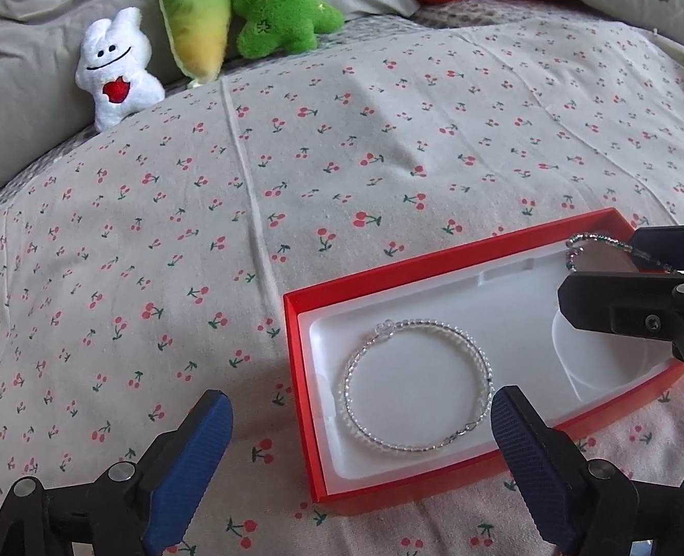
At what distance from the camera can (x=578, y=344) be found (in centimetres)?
14.7

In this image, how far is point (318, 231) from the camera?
250 mm

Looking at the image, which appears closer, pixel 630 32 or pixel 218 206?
pixel 218 206

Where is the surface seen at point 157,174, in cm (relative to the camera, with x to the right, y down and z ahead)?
(-17.3, -9.6, 31.7)

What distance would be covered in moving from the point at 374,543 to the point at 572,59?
0.513 metres

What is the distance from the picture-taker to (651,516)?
0.045 meters

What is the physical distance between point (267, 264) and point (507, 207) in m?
0.166

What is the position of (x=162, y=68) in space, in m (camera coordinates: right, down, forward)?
(-0.276, -0.315, 0.464)

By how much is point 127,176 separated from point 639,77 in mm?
600

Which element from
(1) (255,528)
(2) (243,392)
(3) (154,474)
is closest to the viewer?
(3) (154,474)

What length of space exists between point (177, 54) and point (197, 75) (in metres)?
0.046

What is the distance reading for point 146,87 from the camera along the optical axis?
0.442 meters

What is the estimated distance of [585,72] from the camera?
13.09 inches

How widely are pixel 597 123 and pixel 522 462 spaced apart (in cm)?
36.9

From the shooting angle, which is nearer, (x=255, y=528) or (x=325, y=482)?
(x=325, y=482)

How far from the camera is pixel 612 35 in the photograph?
1.134 feet

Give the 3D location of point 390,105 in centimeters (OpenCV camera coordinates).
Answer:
(4.2, -15.7, 31.9)

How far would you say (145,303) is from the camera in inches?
9.53

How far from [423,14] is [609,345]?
733mm

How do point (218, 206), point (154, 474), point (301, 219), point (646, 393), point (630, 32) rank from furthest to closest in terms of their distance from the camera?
point (630, 32)
point (218, 206)
point (301, 219)
point (646, 393)
point (154, 474)

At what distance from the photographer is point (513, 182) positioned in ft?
0.823

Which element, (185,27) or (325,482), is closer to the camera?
(325,482)

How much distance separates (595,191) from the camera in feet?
0.772
